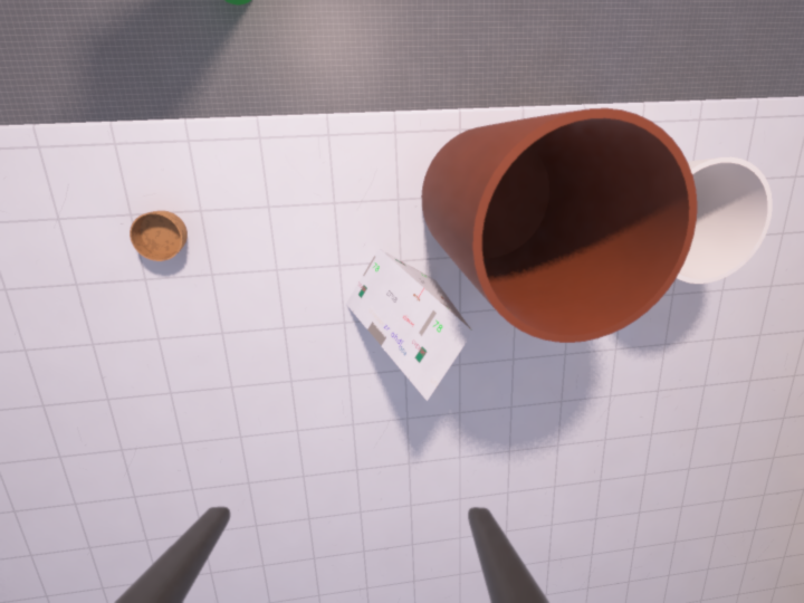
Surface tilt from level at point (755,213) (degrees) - 83 degrees
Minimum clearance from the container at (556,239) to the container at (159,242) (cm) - 17 cm
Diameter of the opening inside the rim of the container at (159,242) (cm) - 3 cm
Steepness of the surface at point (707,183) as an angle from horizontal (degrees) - 83 degrees
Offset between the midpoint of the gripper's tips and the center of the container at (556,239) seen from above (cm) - 13 cm
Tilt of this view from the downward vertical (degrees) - 20 degrees
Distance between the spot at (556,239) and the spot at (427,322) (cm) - 12 cm
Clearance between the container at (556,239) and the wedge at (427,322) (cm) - 2 cm
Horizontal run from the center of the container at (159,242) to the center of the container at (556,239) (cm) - 24 cm
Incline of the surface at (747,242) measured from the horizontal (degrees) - 82 degrees
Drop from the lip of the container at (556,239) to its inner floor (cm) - 15 cm
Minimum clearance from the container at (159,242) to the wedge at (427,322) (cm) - 13 cm
